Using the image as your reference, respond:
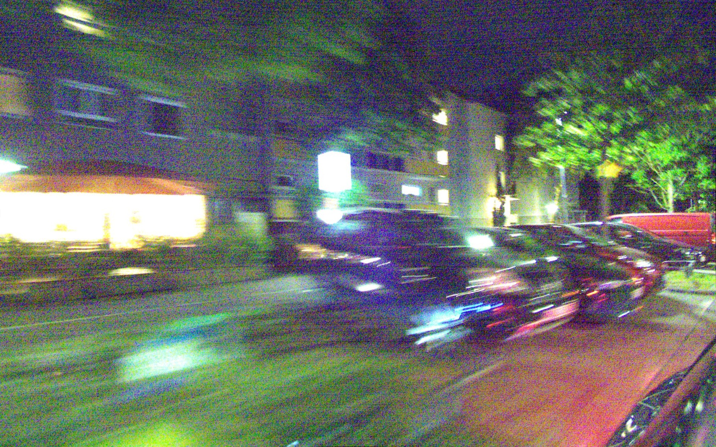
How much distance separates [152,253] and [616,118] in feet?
40.8

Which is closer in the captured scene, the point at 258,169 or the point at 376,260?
the point at 376,260

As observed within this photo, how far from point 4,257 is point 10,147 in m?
5.61

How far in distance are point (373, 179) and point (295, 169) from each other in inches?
219

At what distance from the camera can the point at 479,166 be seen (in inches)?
1037

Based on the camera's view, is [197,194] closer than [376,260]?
No

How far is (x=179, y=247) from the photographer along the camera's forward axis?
340 inches

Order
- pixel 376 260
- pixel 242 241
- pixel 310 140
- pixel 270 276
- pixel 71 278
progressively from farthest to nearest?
pixel 310 140
pixel 270 276
pixel 242 241
pixel 71 278
pixel 376 260

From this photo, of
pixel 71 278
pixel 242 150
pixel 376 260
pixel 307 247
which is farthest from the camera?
pixel 242 150

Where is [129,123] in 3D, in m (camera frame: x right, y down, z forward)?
(-7.52, -3.08, 12.42)

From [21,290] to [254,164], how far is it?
953 centimetres

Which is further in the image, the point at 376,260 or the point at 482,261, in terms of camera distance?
the point at 376,260

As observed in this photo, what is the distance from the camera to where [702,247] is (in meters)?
11.0

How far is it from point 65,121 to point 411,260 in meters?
12.3

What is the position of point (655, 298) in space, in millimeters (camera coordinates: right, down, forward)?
(5920, 1489, 7240)

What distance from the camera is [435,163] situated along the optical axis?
24.9 metres

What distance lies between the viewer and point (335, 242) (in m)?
6.08

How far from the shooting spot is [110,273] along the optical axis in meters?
7.94

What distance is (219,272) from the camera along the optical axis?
963 centimetres

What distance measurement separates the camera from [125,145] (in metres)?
12.4

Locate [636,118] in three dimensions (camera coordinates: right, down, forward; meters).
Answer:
(6.95, -2.39, 9.08)

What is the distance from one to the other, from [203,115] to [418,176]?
22.1 meters

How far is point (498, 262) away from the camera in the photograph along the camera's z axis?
156 inches
